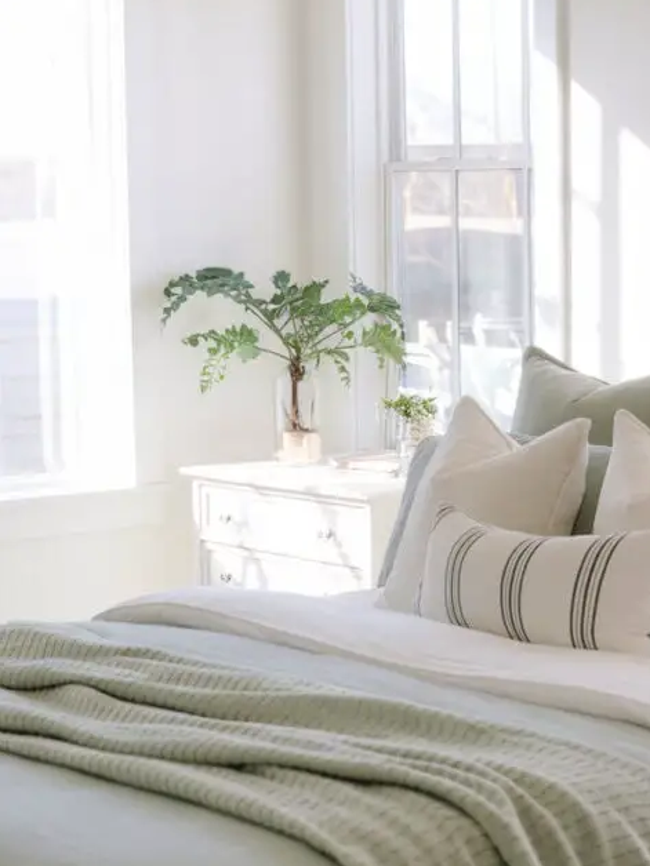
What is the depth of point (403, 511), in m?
3.934
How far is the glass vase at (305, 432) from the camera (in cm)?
539.1
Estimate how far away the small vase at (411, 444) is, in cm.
502.7
